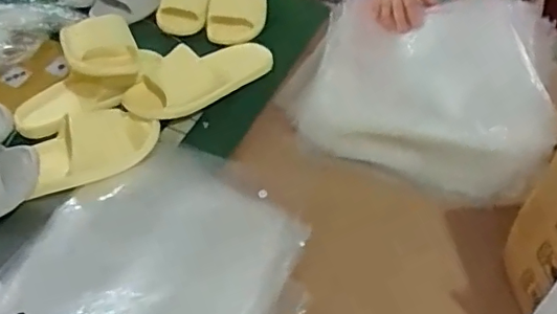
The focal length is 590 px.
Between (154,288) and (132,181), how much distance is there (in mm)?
161

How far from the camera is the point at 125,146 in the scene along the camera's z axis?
2.781ft

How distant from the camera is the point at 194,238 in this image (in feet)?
2.589

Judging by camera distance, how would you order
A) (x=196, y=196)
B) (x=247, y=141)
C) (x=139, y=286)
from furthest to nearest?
(x=247, y=141) → (x=196, y=196) → (x=139, y=286)

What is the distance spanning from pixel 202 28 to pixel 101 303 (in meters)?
0.520

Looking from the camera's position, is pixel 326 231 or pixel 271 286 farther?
pixel 326 231

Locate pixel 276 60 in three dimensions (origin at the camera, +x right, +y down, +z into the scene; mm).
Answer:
(-3, -165, 1000)

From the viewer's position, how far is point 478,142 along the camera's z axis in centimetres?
85.5

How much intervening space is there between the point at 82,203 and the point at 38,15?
0.411 metres

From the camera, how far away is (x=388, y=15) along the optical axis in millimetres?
1081

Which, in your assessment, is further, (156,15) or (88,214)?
(156,15)

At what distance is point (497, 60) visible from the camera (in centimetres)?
90.9

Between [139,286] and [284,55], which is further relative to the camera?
[284,55]

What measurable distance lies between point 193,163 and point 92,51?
235 mm

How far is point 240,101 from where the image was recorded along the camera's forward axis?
0.947 meters

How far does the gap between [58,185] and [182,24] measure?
0.393 meters

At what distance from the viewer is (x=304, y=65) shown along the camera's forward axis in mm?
970

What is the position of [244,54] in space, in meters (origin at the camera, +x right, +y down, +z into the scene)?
(-0.056, -0.168, 0.961)

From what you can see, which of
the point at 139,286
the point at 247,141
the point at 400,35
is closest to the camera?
the point at 139,286

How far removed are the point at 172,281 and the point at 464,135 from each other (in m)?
0.455

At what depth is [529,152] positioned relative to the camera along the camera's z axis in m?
0.834

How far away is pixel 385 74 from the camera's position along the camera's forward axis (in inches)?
36.44

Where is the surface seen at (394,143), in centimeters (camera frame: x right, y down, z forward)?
(16.9, -2.0, 88.3)
